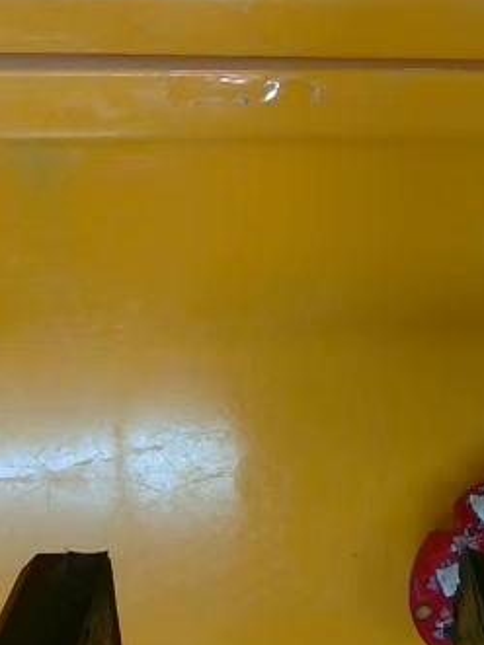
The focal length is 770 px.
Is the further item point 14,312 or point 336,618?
point 336,618

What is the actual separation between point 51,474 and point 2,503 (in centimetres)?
2.2

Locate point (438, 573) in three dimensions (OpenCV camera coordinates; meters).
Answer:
(0.068, 0.086, 0.273)

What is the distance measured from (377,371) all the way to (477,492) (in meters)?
0.05

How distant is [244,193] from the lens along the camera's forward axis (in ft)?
0.74

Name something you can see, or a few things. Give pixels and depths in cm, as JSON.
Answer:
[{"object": "round red circuit board", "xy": [432, 581], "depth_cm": 27.5}]

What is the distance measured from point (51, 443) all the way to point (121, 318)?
5.5 cm

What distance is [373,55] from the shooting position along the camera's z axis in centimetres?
14.6

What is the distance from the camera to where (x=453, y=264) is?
236 millimetres

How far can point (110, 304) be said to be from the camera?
0.25m

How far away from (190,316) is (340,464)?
0.250 feet

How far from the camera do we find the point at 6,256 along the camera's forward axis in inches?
9.42

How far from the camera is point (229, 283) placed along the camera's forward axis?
242mm

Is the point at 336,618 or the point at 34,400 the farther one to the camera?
the point at 336,618

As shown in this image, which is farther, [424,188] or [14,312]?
[14,312]

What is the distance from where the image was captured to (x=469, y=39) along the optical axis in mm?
144

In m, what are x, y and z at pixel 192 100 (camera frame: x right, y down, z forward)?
(-0.010, -0.045, 0.151)

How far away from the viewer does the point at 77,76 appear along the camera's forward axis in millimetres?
150
